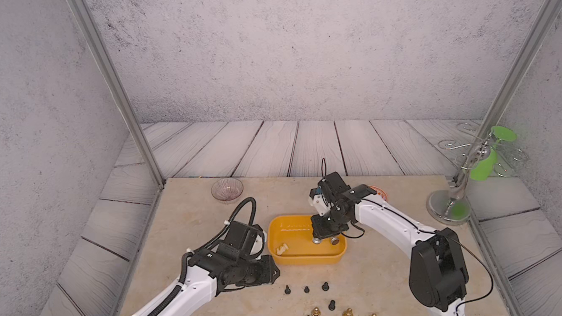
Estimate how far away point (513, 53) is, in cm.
90.7
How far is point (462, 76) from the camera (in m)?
0.958
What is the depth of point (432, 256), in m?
0.555
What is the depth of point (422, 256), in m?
0.549
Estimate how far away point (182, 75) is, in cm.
95.6
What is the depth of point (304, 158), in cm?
119.8
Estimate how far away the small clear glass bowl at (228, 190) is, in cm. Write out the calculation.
Endpoints: (211, 190), (244, 190)
True span ≈ 11.8 cm
Span in the image = 244 - 211 = 33 px
Focal length ≈ 320 px
Distance = focal length · true span / span in the image = 320 · 11.8 / 33 = 114.4 cm
